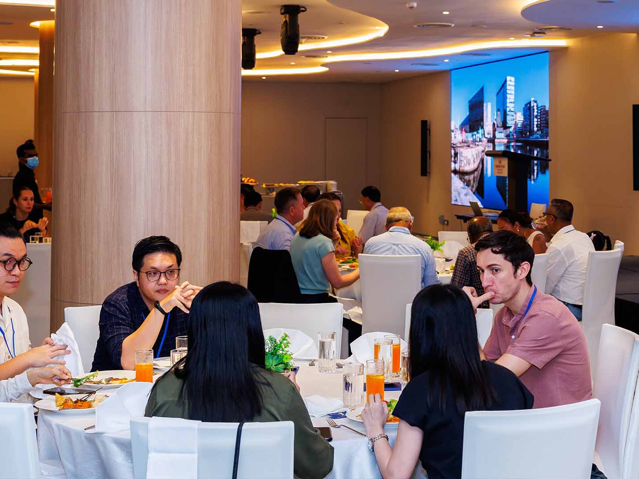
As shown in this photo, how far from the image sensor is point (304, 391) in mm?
3195

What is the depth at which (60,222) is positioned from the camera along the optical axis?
4.71 m

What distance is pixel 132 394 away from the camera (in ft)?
8.84

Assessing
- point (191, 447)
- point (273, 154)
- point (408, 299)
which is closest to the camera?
point (191, 447)

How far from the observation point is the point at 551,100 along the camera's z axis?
12.5 meters

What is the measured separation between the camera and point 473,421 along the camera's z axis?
2.23 metres

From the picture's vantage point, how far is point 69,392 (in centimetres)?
303

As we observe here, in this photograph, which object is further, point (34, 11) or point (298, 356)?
point (34, 11)

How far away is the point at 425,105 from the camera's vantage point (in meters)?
17.0

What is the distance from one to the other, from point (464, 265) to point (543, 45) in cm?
713

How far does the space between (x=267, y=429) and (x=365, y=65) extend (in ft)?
44.1

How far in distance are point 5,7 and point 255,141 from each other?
9608 millimetres

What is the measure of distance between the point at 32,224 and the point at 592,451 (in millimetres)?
6336

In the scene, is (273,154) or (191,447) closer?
(191,447)

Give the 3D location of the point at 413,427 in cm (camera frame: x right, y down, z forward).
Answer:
(26, 52, 242)

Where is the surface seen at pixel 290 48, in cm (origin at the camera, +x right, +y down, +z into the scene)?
(-31, -207, 939)

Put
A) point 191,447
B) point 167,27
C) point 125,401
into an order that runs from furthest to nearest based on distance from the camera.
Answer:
point 167,27
point 125,401
point 191,447

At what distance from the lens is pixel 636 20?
9221 millimetres

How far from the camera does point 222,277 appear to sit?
4.81 meters

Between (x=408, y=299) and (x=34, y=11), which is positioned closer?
(x=408, y=299)

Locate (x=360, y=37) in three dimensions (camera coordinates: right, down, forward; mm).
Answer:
(576, -2815, 12064)

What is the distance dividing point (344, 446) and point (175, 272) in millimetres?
1296

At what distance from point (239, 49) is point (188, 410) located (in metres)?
2.97
